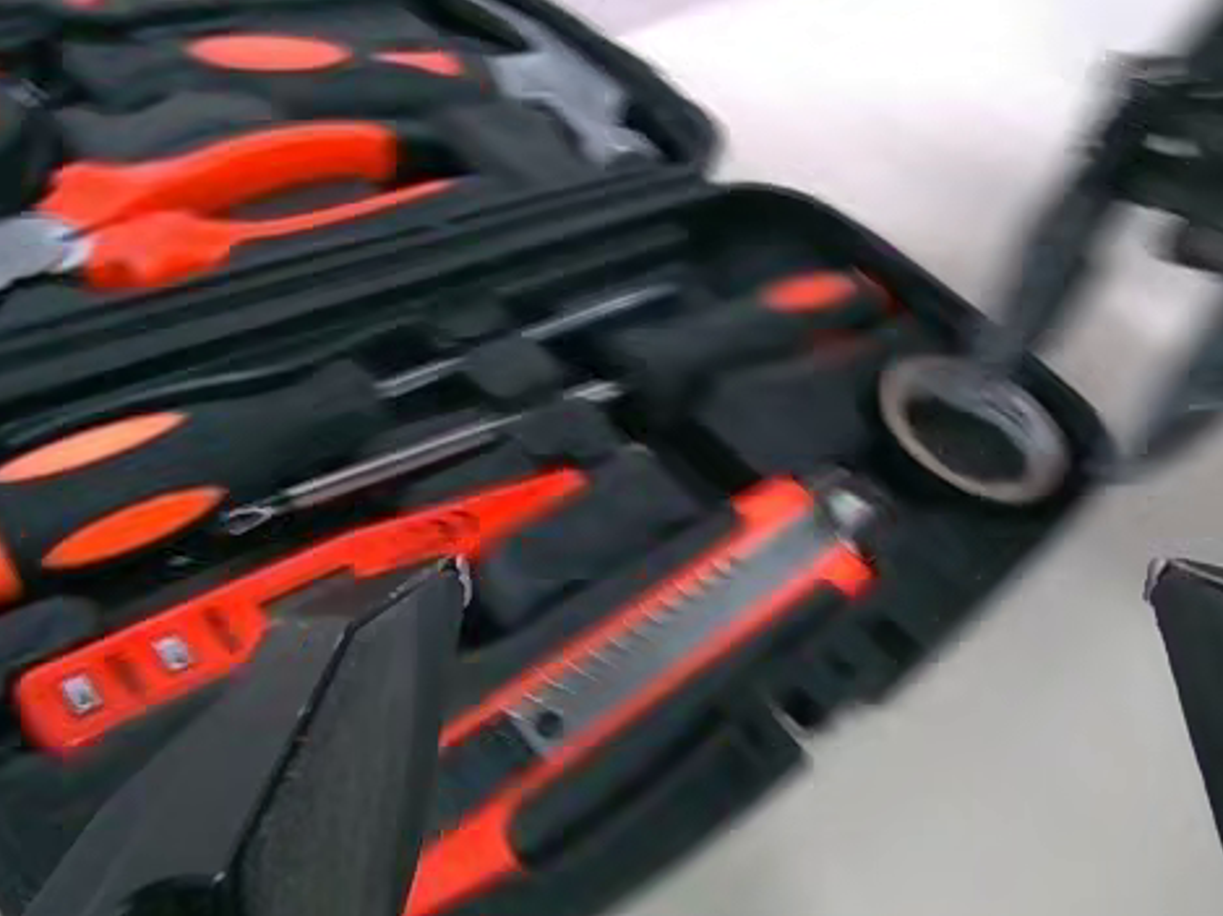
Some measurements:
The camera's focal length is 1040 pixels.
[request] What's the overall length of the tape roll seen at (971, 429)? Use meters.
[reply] 0.049
